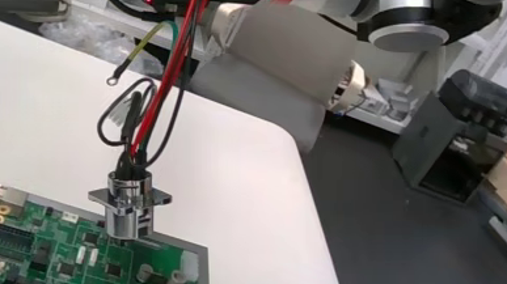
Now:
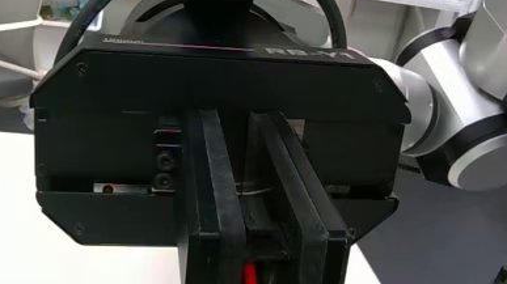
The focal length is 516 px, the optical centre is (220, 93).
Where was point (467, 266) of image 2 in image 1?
out of view
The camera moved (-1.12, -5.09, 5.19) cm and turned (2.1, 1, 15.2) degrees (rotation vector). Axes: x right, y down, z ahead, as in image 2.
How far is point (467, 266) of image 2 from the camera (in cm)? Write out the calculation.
Match in image 1: out of view, so can't triangulate
Depth by eye ≈ 196.4 cm
